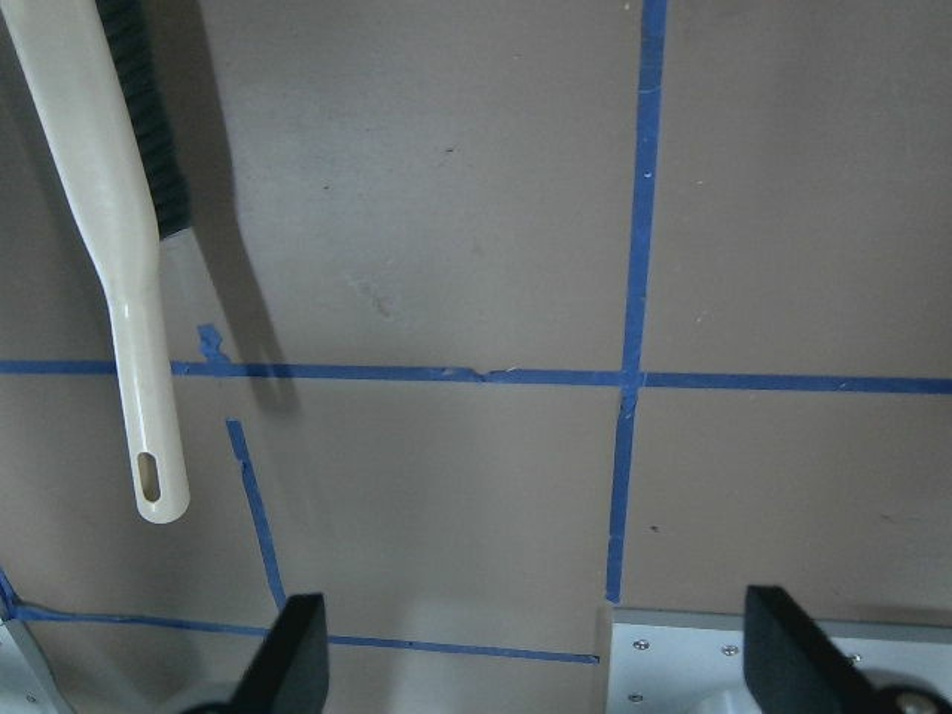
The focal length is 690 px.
- The handle near (x=159, y=482) on the left side of the tool? Return a boolean.
- true
- i need the depth for the handle near (x=159, y=482)
- 32.7 cm
